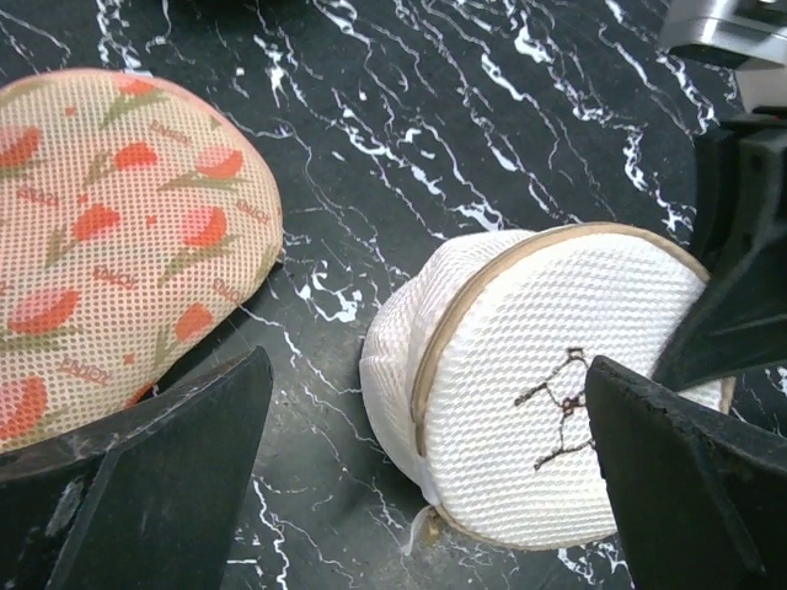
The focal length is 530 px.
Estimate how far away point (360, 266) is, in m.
0.36
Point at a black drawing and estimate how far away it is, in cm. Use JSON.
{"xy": [569, 402], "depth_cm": 22.3}
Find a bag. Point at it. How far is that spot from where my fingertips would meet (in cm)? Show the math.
Where the fingertips would meet: at (424, 367), depth: about 14.9 cm
Bag: at (523, 301), depth: about 20.0 cm
Forward = object depth - fingertip depth = 20.0 - 14.9 = 5.1 cm
Right of the fingertips: about 3.6 cm
Down from the fingertips: about -1.8 cm
Distance = sqrt(forward^2 + right^2 + down^2) = sqrt(5.1^2 + 3.6^2 + (-1.8)^2) = 6.5 cm
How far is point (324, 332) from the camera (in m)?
0.34
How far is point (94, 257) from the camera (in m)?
0.26
